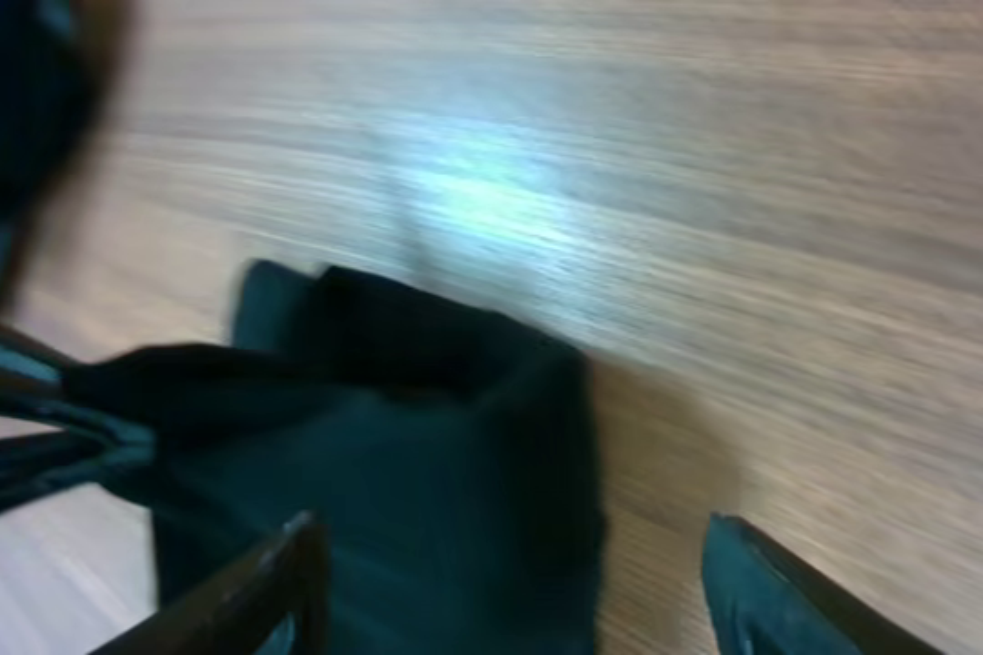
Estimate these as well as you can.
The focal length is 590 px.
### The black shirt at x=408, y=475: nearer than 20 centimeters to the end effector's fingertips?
yes

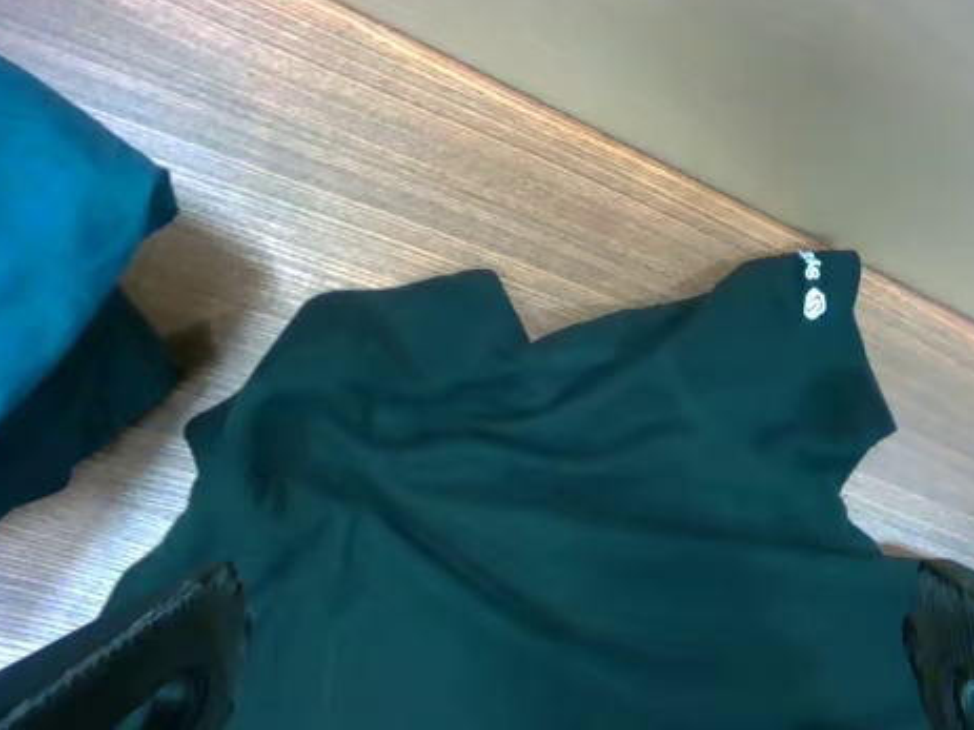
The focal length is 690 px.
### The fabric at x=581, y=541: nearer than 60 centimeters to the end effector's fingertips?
yes

